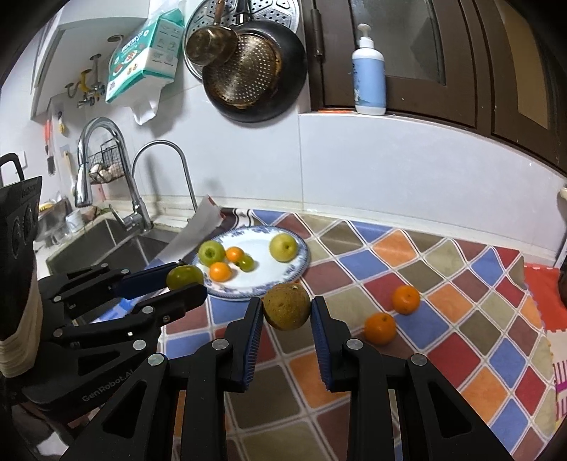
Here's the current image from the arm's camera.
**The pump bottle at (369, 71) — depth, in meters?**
Roughly 0.271 m

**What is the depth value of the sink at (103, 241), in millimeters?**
Roughly 583 mm

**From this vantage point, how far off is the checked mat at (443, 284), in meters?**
Roughly 0.304 m

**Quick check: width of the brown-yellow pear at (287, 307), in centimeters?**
Roughly 2.5 cm

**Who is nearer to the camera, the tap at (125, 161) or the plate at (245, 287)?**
The plate

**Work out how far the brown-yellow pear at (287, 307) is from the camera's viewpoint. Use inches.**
Roughly 4.3 in

